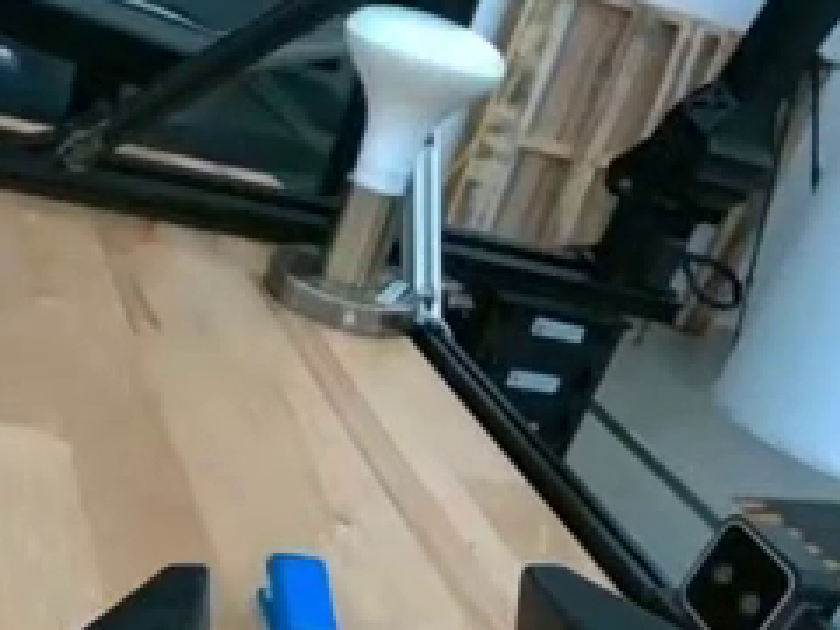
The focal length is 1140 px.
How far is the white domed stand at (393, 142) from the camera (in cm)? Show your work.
Real size ≈ 19.0 cm
Edge pixels: (332, 326), (435, 17)
Size in pixels = √((435 − 332)² + (326 − 17)²) = 326 px
Depth = focal length × real size ÷ size in pixels = 1140 × 19.0 ÷ 326 = 66.4 cm
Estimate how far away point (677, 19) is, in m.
3.59
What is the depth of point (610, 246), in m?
0.95
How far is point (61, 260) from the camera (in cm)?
66.1
